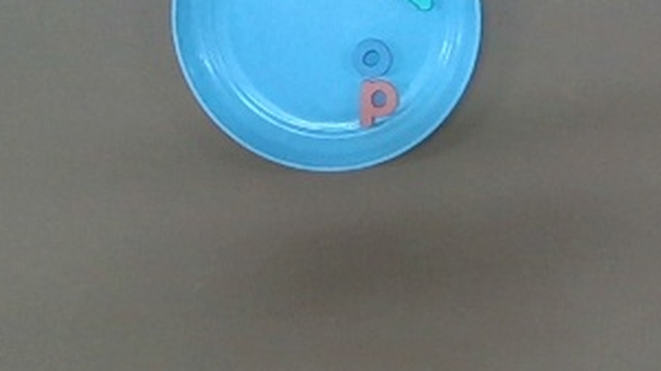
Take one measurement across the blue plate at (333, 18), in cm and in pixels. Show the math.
Actual size ~ 19.6 cm
Edges: (174, 18), (479, 18)
Size in pixels = 479 - 174 = 305 px
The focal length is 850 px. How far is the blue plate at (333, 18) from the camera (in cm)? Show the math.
Depth = focal length * actual size / size in pixels = 850 * 19.6 / 305 = 54.6 cm
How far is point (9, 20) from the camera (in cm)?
56.4
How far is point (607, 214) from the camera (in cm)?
59.9
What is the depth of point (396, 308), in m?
0.61
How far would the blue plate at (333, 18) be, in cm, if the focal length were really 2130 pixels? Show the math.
Depth = focal length * actual size / size in pixels = 2130 * 19.6 / 305 = 136.9 cm
